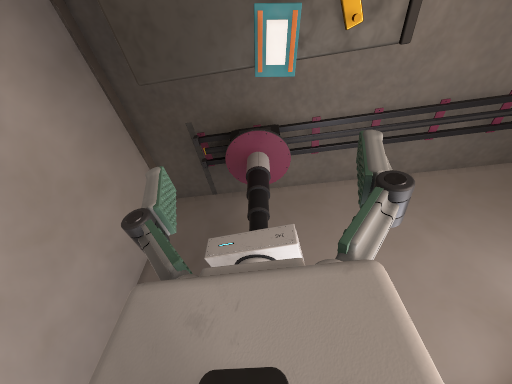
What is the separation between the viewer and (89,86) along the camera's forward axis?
1.28 metres

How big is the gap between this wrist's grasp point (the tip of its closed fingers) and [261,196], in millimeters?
1023

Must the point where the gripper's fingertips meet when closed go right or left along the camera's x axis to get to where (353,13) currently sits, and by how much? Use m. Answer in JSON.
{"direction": "right", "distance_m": 0.263}

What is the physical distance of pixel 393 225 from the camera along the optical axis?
0.350 ft

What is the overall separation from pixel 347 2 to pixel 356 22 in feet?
0.18

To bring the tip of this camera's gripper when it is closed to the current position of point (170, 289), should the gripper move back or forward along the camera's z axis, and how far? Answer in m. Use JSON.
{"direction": "back", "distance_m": 0.094}

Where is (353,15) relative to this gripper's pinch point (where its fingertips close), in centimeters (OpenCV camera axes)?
(26.0, -45.3, 41.2)

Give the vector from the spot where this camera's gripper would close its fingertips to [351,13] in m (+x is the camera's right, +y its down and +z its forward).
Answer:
(0.257, -0.464, 0.419)

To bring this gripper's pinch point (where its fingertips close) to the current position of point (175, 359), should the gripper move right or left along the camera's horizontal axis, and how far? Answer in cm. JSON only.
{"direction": "left", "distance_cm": 2.1}

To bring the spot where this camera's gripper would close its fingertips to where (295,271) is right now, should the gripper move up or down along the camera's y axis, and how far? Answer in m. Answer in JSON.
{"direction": "down", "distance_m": 0.044}

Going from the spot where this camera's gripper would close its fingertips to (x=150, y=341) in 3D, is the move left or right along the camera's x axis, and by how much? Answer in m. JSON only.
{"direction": "left", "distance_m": 0.028}

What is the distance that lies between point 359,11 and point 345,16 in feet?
0.12

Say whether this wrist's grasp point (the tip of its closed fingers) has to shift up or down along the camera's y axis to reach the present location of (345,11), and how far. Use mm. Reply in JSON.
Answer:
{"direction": "up", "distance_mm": 467}

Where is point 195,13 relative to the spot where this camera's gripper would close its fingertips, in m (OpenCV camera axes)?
(-0.170, -0.473, 0.431)

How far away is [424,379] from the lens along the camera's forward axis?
0.04 m

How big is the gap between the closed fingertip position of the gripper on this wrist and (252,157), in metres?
1.31

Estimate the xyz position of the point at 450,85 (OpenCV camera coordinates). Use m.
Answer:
(1.313, -0.719, 1.432)

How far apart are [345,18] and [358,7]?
0.04m

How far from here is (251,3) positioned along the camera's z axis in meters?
0.57

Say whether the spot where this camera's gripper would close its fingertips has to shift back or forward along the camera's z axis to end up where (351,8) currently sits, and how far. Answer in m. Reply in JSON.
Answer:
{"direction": "forward", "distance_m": 0.412}
